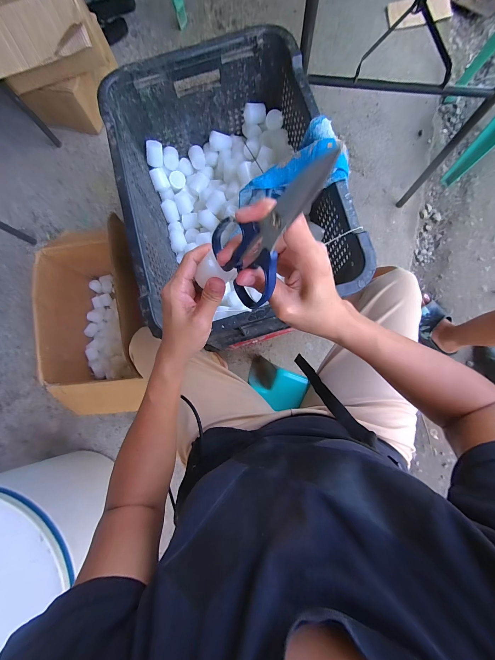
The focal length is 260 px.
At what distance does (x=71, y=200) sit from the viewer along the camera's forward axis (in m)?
1.128

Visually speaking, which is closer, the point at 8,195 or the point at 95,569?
the point at 95,569

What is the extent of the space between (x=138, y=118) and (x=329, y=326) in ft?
2.046

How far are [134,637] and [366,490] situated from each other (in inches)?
7.24

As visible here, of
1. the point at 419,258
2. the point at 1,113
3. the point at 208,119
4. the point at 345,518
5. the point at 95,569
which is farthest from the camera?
the point at 1,113

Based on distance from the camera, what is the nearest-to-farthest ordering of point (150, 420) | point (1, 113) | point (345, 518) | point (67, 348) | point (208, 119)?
point (345, 518), point (150, 420), point (208, 119), point (67, 348), point (1, 113)

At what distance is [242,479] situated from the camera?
0.261 m

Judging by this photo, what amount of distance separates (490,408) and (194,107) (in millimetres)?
731

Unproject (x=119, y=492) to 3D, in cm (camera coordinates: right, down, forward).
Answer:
(-15.4, 19.4, 31.1)

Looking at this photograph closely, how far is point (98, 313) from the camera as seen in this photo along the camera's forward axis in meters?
0.974

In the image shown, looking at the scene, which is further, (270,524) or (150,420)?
(150,420)

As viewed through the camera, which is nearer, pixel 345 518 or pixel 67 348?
pixel 345 518

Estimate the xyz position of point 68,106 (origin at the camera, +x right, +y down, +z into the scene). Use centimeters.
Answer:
(-70.1, -87.6, 102.1)

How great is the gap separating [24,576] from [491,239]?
5.736 ft

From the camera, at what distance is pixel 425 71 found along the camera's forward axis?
110.7 cm

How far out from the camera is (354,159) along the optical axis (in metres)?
1.082

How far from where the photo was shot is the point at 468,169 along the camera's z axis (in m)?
1.025

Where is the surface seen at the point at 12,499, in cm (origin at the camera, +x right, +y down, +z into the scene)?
(-54.9, 39.7, 60.9)

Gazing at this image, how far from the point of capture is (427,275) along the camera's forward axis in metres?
1.011

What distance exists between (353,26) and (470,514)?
1.829 meters

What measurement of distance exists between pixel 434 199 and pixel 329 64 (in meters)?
0.767

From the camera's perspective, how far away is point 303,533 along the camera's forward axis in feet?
0.627

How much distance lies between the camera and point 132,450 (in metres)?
0.317
